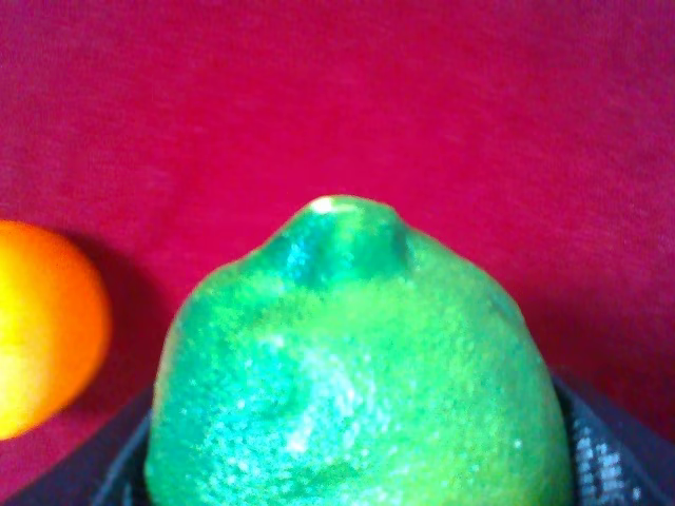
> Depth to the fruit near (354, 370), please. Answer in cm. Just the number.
7.9
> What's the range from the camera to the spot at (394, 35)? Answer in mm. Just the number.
243
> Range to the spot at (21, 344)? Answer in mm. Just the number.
204
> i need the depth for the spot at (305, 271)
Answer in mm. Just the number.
85
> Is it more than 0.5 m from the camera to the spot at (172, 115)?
No
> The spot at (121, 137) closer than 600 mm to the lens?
Yes
